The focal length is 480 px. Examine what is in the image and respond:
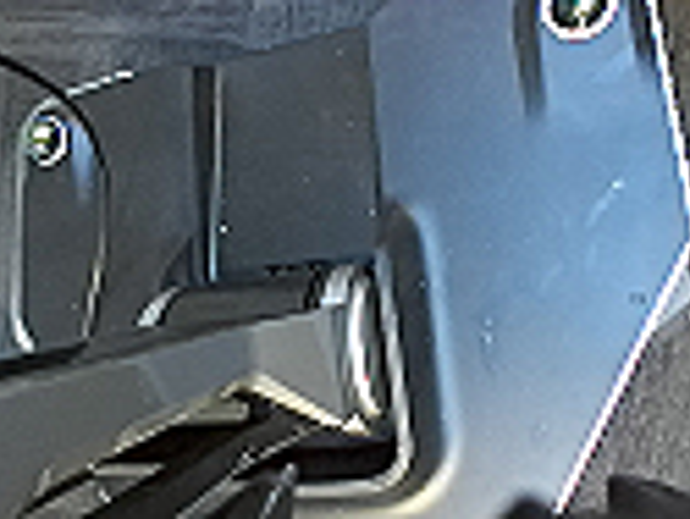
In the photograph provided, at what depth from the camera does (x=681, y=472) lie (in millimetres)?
595

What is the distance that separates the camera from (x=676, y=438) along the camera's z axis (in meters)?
0.60

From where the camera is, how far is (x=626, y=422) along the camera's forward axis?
2.018 ft

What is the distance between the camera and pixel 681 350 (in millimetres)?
591
